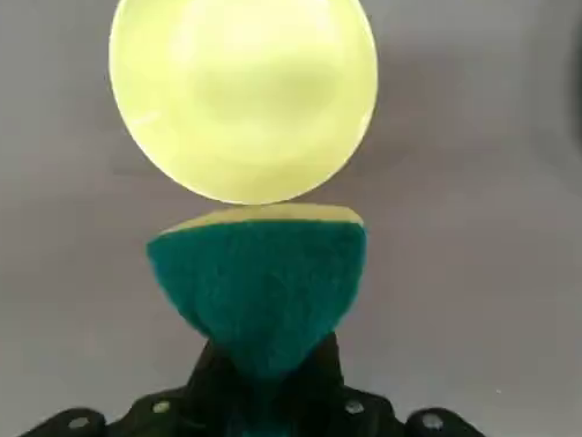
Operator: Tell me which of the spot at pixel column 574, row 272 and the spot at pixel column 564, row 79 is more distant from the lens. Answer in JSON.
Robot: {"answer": "spot at pixel column 574, row 272"}
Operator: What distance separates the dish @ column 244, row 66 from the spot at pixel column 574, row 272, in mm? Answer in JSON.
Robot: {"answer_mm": 233}
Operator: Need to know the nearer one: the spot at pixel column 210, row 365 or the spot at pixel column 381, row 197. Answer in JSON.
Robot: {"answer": "spot at pixel column 210, row 365"}
